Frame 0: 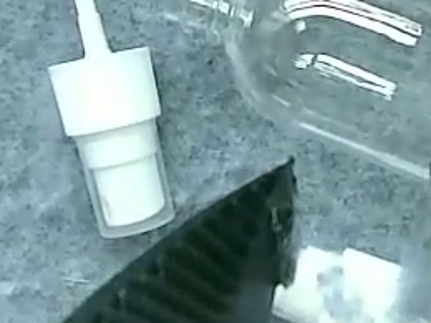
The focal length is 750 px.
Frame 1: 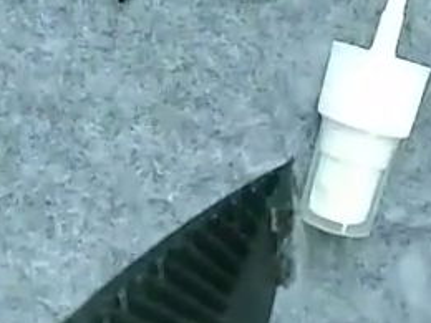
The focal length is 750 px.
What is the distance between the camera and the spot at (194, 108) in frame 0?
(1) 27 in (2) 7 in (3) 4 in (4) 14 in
2
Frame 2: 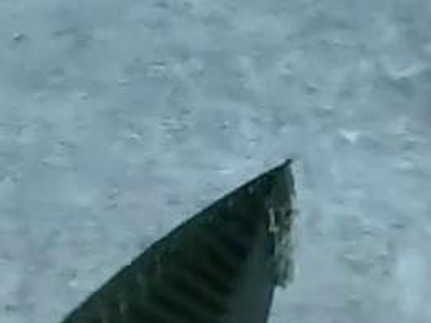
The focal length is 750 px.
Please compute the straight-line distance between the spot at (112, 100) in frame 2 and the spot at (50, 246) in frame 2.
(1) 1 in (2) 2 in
2
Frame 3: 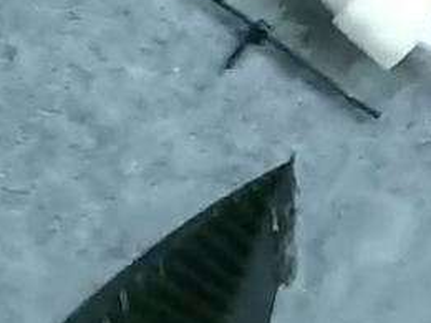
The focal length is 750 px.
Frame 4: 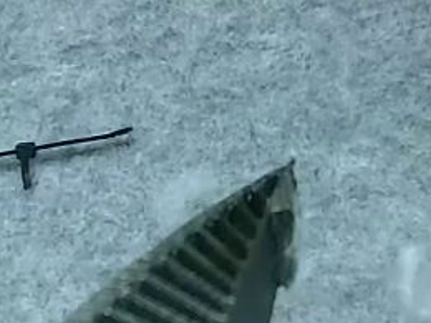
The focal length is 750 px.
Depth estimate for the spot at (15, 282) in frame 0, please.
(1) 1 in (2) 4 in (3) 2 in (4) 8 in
4
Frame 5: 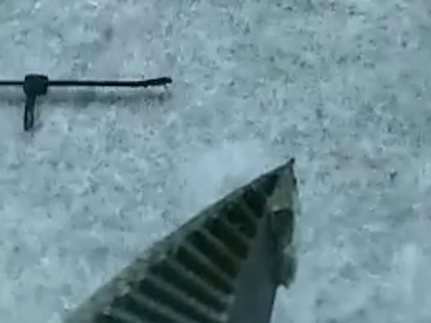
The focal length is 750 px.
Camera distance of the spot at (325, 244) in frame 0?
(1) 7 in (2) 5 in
1
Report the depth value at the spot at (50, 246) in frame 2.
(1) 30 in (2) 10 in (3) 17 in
2
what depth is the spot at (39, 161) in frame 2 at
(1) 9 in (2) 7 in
1
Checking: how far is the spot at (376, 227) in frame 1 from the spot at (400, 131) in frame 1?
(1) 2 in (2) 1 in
2
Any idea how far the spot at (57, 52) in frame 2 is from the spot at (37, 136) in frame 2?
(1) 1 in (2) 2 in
1
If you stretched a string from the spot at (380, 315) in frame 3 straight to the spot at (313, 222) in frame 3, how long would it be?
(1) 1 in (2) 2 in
1
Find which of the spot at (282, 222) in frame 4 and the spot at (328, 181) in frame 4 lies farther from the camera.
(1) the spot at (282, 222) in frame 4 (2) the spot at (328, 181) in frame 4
2
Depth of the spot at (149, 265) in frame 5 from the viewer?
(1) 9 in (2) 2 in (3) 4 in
3
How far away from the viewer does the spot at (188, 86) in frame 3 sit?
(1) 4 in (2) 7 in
2
